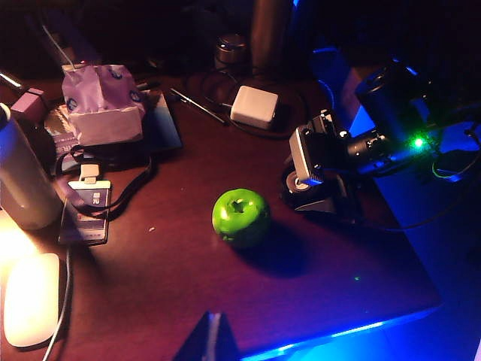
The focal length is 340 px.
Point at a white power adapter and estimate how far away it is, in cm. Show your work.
Location: (254, 104)
Opposite edges: (235, 101), (274, 113)
Apparent span = sqrt((274 - 235)**2 + (113 - 101)**2) = 41 px
Real span ~ 7.7 cm
Distance from the camera = focal length * real span / apparent span = 340 * 7.7 / 41 = 63.9 cm
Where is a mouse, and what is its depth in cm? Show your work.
Location: (31, 306)
Opposite edges: (30, 346), (32, 256)
Apparent span = sqrt((32 - 30)**2 + (346 - 256)**2) = 90 px
Real span ~ 11.1 cm
Distance from the camera = focal length * real span / apparent span = 340 * 11.1 / 90 = 41.9 cm
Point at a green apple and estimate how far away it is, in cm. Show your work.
Location: (241, 212)
Opposite edges: (241, 188), (241, 247)
Apparent span = 247 - 188 = 59 px
Real span ~ 8.1 cm
Distance from the camera = focal length * real span / apparent span = 340 * 8.1 / 59 = 46.7 cm
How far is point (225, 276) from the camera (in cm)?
46.6
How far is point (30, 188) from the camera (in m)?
0.424
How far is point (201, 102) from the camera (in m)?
0.671
